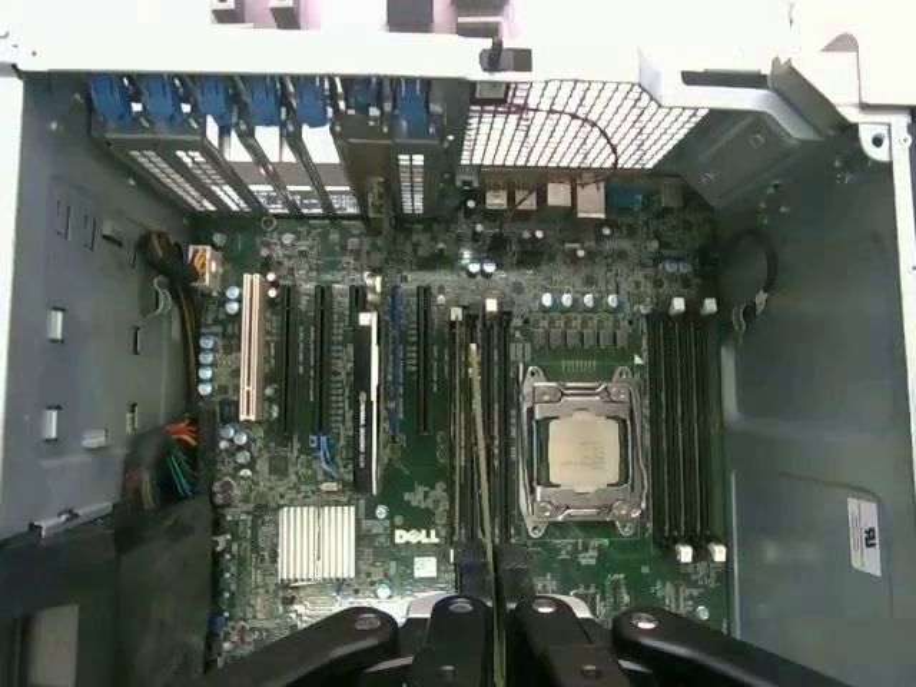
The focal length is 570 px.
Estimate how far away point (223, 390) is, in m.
0.336
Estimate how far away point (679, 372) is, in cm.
35.4
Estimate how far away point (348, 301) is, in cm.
34.6
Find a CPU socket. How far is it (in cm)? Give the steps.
Pixel: (580, 461)
Opposite edges: (582, 382), (582, 521)
Span in pixels = 521 − 382 = 139 px
Real span ≈ 8.3 cm
Distance from the camera = focal length × real span / span in pixels = 570 × 8.3 / 139 = 34.0 cm
